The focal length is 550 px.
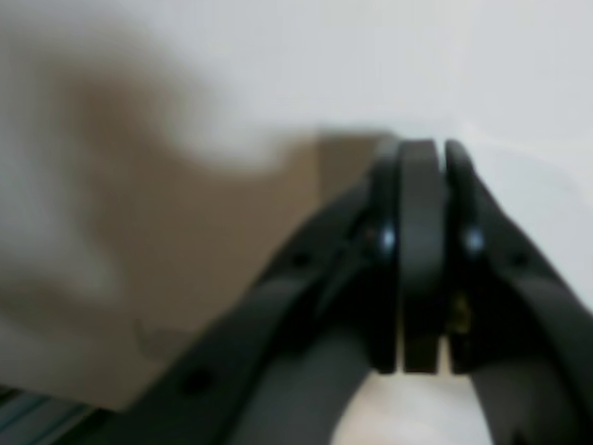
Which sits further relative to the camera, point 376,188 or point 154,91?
point 154,91

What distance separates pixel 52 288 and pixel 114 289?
32mm

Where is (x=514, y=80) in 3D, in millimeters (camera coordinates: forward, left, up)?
(121, -51, 33)

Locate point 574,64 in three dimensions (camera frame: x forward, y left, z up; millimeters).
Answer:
(111, -61, 35)

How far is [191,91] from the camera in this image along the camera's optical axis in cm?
17.5

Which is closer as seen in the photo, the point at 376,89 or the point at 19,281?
the point at 376,89

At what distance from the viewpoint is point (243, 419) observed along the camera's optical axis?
0.205 feet

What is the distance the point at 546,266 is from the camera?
79mm

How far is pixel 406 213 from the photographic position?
9.5 cm

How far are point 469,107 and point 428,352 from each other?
0.06 meters

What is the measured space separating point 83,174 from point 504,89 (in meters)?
0.15

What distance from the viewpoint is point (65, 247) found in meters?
0.23

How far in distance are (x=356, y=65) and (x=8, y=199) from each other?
0.506ft

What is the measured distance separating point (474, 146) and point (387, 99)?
26 mm

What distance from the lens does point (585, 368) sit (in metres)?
0.06

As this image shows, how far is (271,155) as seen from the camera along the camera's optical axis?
16.9 cm

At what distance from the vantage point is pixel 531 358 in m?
0.07

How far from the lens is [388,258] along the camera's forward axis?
93 millimetres

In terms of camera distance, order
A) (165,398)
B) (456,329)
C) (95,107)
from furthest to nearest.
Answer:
(95,107), (456,329), (165,398)

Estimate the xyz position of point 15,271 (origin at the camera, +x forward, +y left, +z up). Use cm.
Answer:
(24.6, 10.8, -1.9)

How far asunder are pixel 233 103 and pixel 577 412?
135mm

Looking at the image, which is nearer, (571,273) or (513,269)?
(513,269)

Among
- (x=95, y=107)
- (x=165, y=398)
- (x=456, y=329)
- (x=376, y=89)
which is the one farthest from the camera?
(x=95, y=107)
